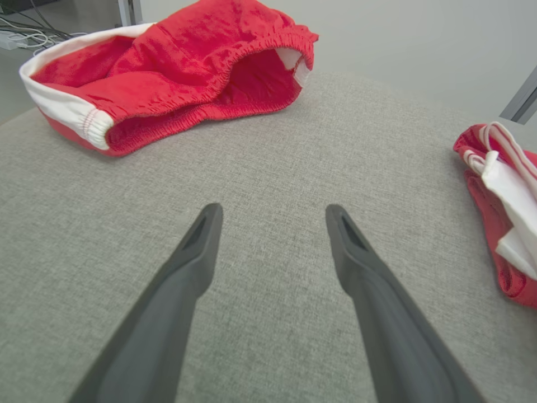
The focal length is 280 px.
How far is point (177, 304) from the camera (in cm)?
6.8
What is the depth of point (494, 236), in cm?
17.6
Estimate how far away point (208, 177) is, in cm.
19.1
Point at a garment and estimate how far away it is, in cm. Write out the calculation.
Pixel: (125, 84)
Opposite edges: (42, 112), (313, 33)
Size in the image = sqrt((313 - 42)^2 + (112 - 33)^2) = 282 px
True size ≈ 20.3 cm
Distance from the camera = focal length * true size / size in the image = 280 * 20.3 / 282 = 20.2 cm
